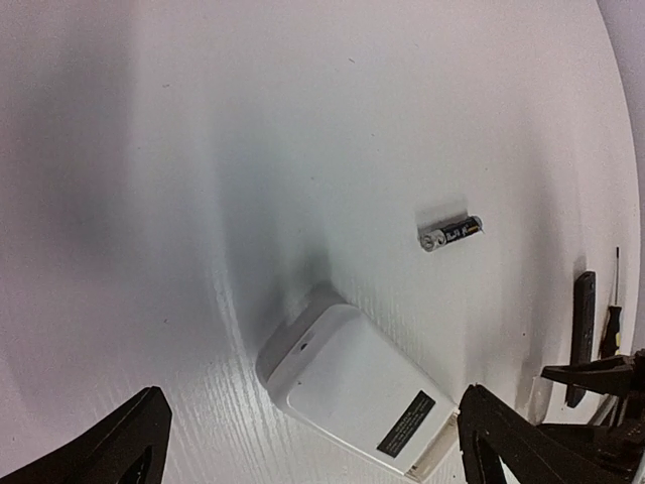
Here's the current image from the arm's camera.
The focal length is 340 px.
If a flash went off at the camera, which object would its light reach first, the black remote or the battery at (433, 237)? The battery.
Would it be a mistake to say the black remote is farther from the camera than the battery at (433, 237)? No.
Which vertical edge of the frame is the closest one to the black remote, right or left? Right.
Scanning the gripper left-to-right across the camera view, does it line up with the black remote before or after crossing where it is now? After.
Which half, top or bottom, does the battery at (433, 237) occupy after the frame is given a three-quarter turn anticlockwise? Bottom.
